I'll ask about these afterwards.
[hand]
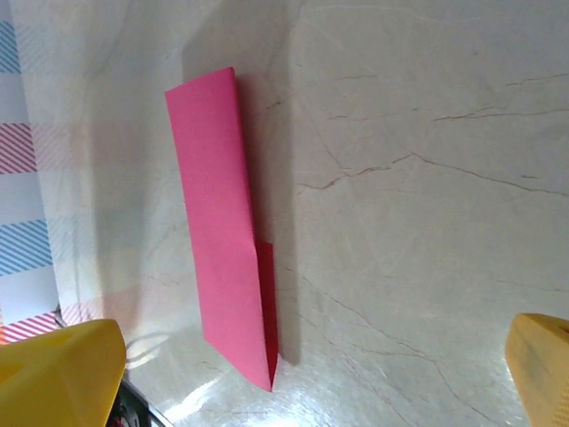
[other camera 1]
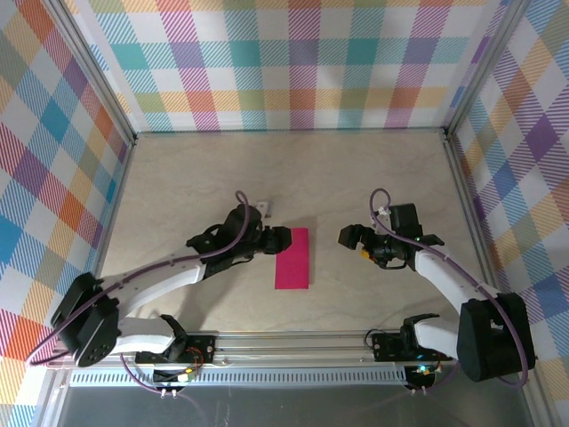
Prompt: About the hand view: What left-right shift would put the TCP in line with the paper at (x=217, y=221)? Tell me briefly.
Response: 2.4 inches to the left, more or less.

